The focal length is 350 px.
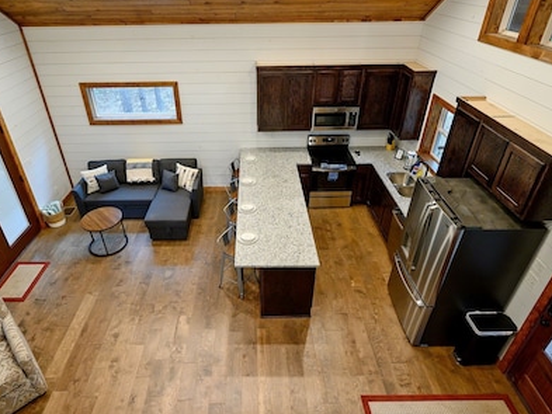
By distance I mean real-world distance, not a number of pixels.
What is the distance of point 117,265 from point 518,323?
190 inches

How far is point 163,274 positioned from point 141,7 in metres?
3.73

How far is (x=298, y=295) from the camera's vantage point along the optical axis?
4.11 meters

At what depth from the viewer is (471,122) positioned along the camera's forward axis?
11.8ft

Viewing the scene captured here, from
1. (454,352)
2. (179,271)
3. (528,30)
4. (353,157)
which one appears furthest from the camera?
(353,157)

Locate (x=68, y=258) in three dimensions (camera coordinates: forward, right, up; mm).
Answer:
(4997, -3132, -771)

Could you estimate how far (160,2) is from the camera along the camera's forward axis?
14.4 feet

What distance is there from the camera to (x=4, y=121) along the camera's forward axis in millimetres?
4583

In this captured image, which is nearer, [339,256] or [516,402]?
[516,402]

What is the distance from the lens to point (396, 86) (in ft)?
18.2

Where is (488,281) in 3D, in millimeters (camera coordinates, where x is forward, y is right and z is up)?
(3464, 1955, -682)

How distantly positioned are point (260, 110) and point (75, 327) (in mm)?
3995

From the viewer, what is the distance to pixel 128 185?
6.01 meters

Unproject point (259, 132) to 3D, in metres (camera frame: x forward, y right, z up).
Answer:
(6.04, -0.33, 1.32)

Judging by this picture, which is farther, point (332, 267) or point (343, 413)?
point (332, 267)

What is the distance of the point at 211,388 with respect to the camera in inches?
140

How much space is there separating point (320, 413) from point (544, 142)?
9.90 feet

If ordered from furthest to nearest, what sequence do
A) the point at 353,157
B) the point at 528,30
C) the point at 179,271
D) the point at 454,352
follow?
the point at 353,157 > the point at 179,271 > the point at 454,352 > the point at 528,30

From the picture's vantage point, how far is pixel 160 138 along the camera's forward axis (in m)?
6.02

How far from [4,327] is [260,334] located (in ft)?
8.62

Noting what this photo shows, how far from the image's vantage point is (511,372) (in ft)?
12.4

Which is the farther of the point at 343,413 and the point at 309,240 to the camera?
the point at 309,240

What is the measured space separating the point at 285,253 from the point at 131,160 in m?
3.68
